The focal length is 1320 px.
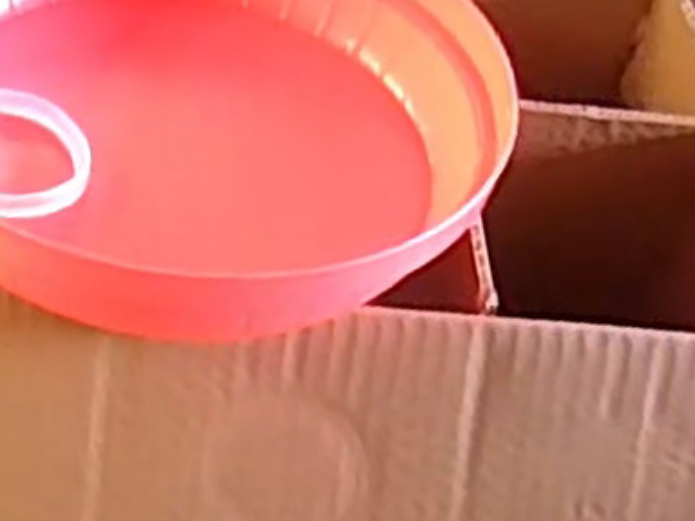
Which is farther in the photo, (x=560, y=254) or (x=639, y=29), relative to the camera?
(x=639, y=29)

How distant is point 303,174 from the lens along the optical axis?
0.485 metres

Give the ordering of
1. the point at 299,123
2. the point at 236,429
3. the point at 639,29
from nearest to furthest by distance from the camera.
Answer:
the point at 236,429
the point at 299,123
the point at 639,29

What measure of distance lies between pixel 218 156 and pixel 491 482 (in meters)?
0.150

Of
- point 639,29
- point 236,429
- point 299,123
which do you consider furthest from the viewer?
point 639,29

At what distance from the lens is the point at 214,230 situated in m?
0.457

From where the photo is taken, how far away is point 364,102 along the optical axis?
51.9 centimetres

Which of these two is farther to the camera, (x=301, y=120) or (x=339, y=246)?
(x=301, y=120)

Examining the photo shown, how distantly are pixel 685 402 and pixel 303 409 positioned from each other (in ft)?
0.425

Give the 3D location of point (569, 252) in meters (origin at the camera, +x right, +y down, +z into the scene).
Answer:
(0.091, -0.004, 0.573)

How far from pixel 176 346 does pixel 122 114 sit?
10.7 cm

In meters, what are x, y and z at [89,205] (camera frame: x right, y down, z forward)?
(-0.090, -0.019, 0.454)

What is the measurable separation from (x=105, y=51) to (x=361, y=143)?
11.1cm

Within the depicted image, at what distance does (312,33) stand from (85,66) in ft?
0.321

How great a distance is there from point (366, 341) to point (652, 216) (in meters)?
0.183

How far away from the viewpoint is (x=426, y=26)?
0.518 m

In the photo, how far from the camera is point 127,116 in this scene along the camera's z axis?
491mm

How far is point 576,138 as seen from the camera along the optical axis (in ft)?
1.843

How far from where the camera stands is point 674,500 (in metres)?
0.477

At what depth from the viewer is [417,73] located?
1.698ft

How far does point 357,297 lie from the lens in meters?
0.446

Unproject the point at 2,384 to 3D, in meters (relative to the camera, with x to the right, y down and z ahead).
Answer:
(-0.114, 0.041, 0.428)
